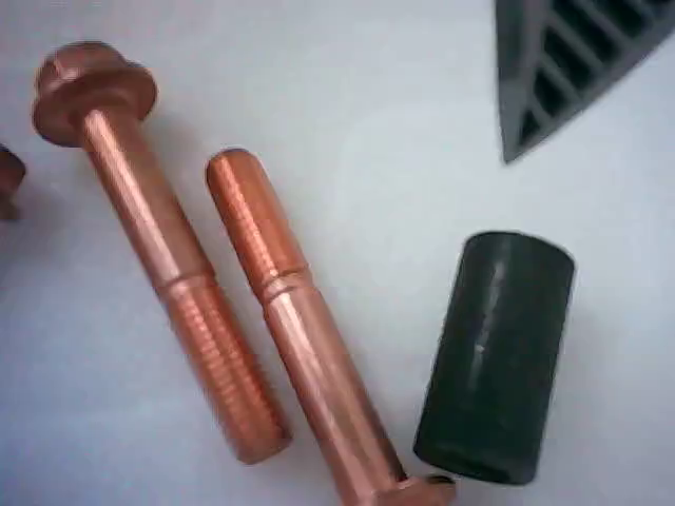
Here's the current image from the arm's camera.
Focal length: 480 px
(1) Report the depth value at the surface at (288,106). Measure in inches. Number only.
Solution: 5.9
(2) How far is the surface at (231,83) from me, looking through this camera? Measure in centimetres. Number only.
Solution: 14.9
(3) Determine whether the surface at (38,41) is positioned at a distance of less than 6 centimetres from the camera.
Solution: nope
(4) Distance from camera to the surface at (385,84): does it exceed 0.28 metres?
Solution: nope
